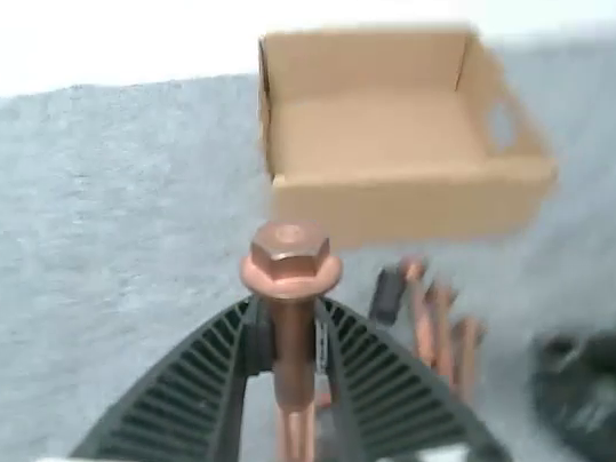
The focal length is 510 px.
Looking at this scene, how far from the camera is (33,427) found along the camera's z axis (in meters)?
0.285

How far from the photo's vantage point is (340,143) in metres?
0.444

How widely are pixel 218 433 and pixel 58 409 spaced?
9.78 inches

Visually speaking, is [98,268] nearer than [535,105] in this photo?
Yes

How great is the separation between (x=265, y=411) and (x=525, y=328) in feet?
0.567

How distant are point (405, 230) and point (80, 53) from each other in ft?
1.128

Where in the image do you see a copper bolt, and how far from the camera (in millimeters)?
(289, 270), 113 millimeters

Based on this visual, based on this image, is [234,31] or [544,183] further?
[234,31]

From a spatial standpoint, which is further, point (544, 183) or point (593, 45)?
point (593, 45)

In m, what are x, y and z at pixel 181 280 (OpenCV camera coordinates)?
(-0.086, 0.033, 0.351)

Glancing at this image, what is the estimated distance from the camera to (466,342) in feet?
1.026

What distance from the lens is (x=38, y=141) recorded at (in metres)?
0.444

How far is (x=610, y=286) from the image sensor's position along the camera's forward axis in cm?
35.5

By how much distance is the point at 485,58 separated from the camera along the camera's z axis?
43.5 centimetres

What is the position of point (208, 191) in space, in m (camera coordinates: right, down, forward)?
(-0.078, -0.031, 0.408)

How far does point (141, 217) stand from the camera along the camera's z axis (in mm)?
388

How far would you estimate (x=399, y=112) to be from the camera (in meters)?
0.473

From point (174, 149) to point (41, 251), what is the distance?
0.133 metres
